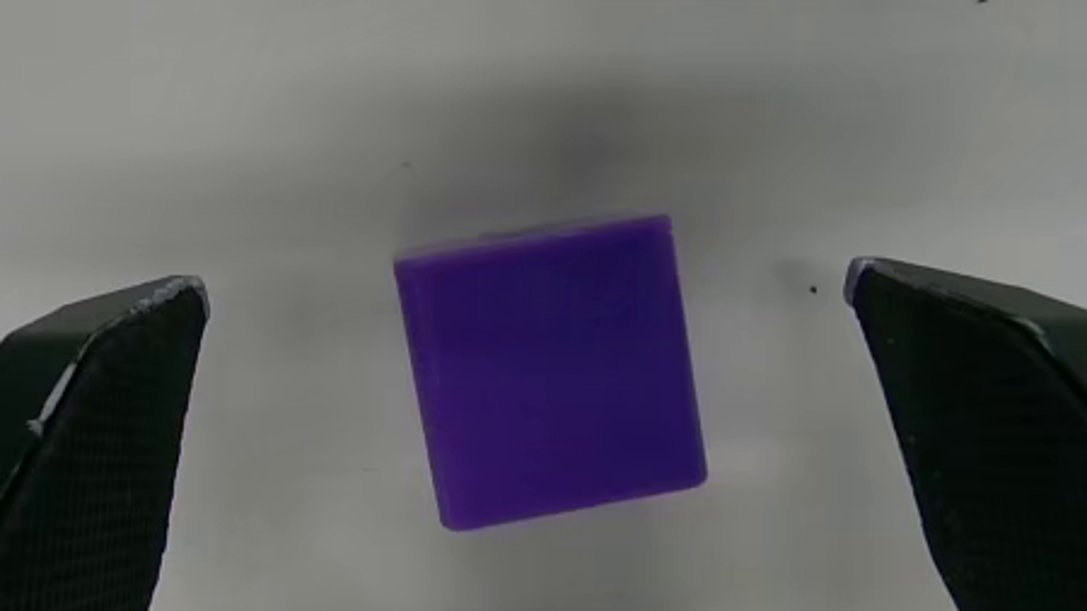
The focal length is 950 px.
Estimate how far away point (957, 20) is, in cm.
12.6
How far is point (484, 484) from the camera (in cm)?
9.9
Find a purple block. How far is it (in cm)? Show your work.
Position in the image: (554, 370)
Edges: (530, 232), (578, 508)
Span in the image = √((578 − 530)² + (508 − 232)²) = 280 px
Actual span ≈ 2.9 cm
Distance from the camera = focal length × actual span ÷ span in the image = 950 × 2.9 ÷ 280 = 9.8 cm
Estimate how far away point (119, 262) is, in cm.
12.0
